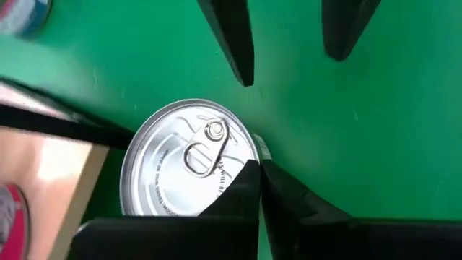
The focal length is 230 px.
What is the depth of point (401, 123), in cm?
11.3
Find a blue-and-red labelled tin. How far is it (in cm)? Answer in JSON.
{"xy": [23, 13], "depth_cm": 26.8}
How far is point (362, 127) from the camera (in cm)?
11.9
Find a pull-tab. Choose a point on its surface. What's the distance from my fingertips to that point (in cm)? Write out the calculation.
Where the fingertips would meet: at (254, 172), depth ≈ 11.0 cm
Pull-tab: at (211, 136), depth ≈ 11.6 cm
Forward = object depth - fingertip depth = 11.6 - 11.0 = 0.6 cm
Right of the fingertips ≈ -2.1 cm
Down from the fingertips ≈ -1.7 cm
Distance = √(forward² + right² + down²) = √(0.6² + (-2.1)² + (-1.7)²) = 2.8 cm
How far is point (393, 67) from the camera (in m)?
0.118
